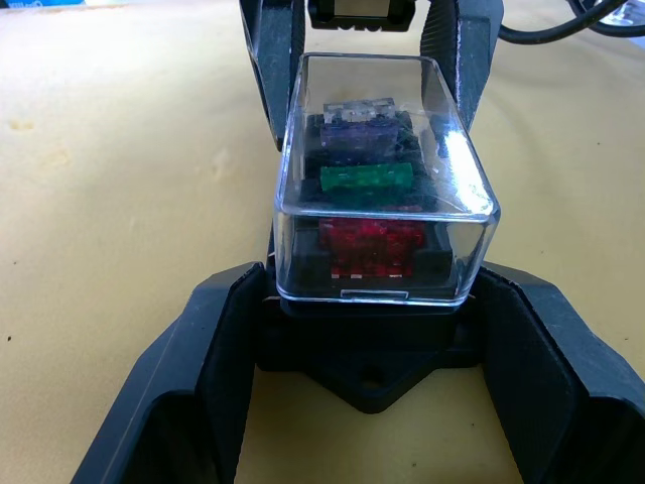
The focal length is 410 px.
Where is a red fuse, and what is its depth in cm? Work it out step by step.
Location: (368, 247)
Endpoints: (324, 248), (417, 248)
Span in the image = 417 - 324 = 93 px
Actual span ≈ 1.9 cm
Distance = focal length * actual span / span in the image = 410 * 1.9 / 93 = 8.4 cm
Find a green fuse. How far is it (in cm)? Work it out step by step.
Location: (395, 173)
Endpoints: (320, 178), (412, 175)
Span in the image = sqrt((412 - 320)^2 + (178 - 175)^2) = 92 px
Actual span ≈ 1.9 cm
Distance = focal length * actual span / span in the image = 410 * 1.9 / 92 = 8.5 cm
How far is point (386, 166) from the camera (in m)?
0.090
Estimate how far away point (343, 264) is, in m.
0.083
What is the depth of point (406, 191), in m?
0.083
